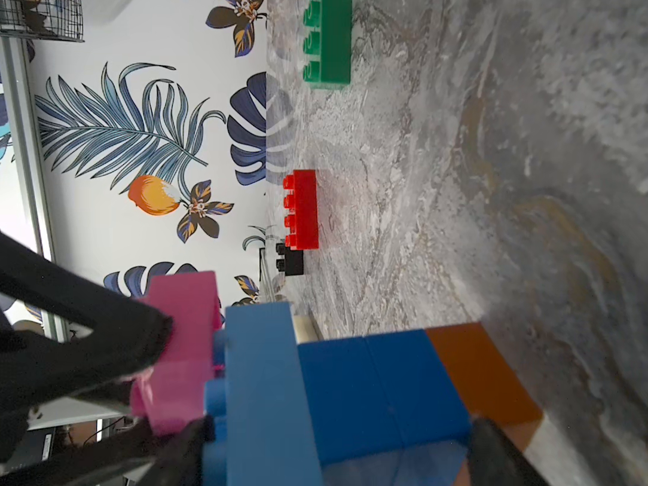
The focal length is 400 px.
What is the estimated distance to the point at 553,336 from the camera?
0.095m

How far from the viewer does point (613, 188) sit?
78mm

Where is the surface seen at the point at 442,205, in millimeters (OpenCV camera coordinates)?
(43, -13, 142)

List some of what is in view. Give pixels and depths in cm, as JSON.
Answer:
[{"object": "part-built spoon", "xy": [378, 391], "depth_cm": 10.2}]

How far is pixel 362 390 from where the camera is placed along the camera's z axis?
102mm

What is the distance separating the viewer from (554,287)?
94mm

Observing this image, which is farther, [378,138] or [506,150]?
[378,138]

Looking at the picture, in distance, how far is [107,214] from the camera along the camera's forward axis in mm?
752

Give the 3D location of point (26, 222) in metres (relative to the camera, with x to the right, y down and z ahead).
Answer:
(-0.504, -0.035, 0.711)

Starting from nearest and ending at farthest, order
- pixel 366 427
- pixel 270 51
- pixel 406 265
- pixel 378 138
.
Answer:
pixel 366 427 → pixel 406 265 → pixel 378 138 → pixel 270 51

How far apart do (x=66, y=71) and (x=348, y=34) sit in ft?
2.022

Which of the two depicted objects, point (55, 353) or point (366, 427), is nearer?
point (366, 427)

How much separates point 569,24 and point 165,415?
0.143 m

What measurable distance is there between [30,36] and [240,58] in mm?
296

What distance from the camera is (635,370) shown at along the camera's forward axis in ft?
0.250

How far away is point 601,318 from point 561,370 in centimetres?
1.8

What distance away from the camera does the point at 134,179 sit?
73.7cm

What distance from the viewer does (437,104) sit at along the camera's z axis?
14.3 centimetres
